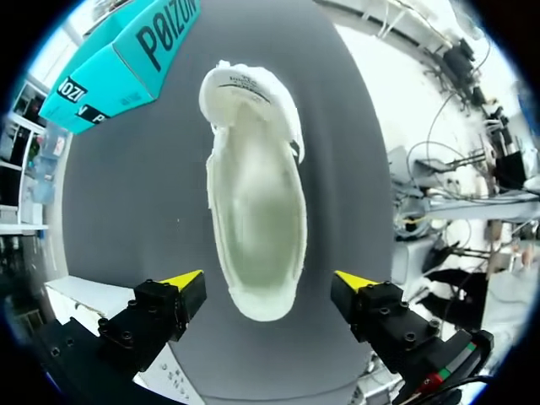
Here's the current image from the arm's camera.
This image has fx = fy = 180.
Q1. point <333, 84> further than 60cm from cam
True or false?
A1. False

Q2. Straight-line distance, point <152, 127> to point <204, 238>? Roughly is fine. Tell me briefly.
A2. ~20cm

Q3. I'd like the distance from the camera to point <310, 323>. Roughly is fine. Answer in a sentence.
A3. That's 22cm.

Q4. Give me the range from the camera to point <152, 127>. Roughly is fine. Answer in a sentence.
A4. I'd estimate 22cm.

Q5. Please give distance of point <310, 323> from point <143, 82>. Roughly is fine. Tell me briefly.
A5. Roughly 46cm in a straight line.

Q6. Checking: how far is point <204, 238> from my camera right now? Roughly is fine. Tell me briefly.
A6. Estimated at 22cm.

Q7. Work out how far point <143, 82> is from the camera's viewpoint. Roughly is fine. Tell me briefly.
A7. 17cm, roughly.

